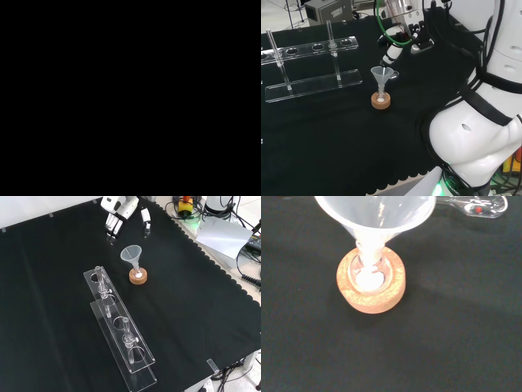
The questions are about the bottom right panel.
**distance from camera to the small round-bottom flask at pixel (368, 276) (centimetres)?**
The small round-bottom flask at pixel (368, 276) sits about 29.1 centimetres away.

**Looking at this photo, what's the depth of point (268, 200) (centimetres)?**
Maybe 38.7 centimetres.

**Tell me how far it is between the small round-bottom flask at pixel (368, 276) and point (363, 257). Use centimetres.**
My estimate is 3.4 centimetres.

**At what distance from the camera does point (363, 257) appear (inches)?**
10.3 inches from the camera.

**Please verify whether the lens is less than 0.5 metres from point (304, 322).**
Yes

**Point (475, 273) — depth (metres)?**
The depth is 0.333 metres.

